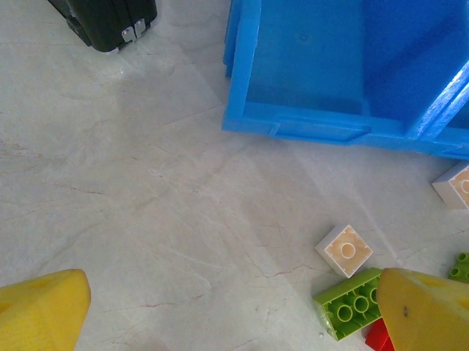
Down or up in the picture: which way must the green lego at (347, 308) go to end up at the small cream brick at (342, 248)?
up
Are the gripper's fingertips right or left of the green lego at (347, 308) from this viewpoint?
left
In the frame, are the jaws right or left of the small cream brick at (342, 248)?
left
